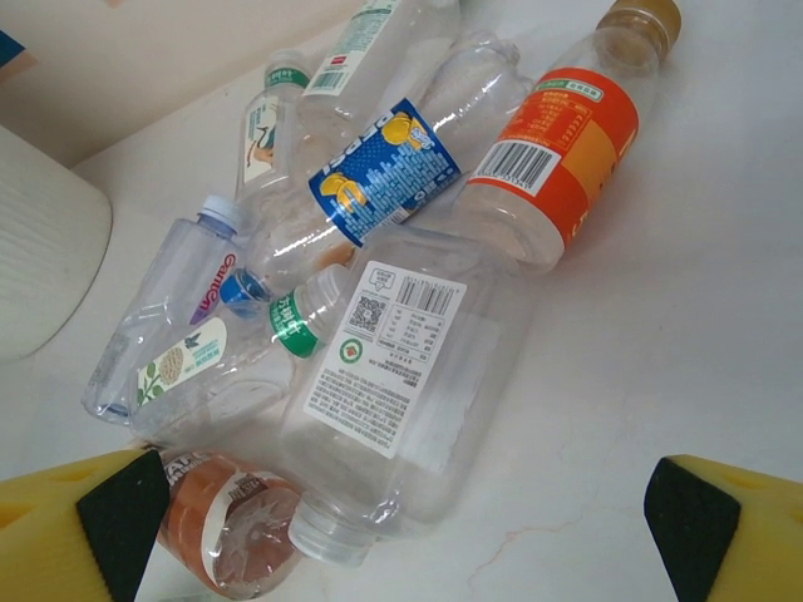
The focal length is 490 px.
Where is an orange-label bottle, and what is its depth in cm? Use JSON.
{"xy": [552, 157], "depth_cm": 21.7}
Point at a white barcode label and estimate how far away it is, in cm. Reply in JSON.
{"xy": [389, 389], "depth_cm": 22.5}
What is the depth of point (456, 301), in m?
0.224
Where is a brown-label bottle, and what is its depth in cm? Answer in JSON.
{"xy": [232, 521], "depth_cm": 22.9}
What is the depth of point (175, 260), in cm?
36.2
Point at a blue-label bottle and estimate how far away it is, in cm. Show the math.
Location: (382, 169)
Edges: (260, 281), (517, 60)
Size in the image = √((517 - 260)² + (281 - 60)²) = 339 px
Real size ≈ 20.1 cm
Distance from the camera = focal length × real size / size in the image = 490 × 20.1 / 339 = 29.1 cm
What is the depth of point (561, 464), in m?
0.224
